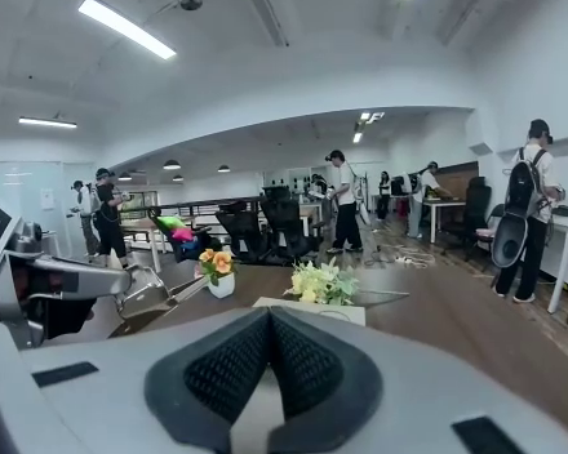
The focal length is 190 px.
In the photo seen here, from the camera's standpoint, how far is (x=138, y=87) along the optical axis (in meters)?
2.843

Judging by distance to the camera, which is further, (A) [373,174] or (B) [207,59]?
(A) [373,174]

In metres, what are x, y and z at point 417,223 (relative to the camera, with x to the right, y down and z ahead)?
(2.609, -0.032, 3.409)

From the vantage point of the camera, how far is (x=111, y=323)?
1.279 feet

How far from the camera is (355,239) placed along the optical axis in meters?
3.129

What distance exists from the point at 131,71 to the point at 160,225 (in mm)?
3151

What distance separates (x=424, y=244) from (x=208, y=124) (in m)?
4.164

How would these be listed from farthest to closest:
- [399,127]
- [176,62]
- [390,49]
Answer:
[399,127] > [176,62] > [390,49]

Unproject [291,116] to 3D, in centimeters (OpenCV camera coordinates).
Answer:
(11.2, -155.9, 250.2)

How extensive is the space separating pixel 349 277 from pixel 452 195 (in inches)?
158.26

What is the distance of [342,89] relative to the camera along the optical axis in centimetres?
224.5

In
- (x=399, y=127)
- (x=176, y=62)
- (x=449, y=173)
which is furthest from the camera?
(x=399, y=127)

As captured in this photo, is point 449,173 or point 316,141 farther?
point 316,141

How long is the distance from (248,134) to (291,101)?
2.036 meters

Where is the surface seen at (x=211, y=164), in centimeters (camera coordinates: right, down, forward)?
(-180.9, -154.8, 447.5)

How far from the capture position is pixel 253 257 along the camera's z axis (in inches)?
86.15

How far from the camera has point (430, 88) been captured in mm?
1895

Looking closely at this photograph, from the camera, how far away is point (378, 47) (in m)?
1.950

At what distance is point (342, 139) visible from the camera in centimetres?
469.8

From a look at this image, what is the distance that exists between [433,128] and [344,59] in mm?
2469

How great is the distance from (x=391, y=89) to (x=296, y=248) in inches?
95.87

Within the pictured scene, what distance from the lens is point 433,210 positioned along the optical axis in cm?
290.8

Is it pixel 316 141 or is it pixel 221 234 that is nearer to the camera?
pixel 221 234
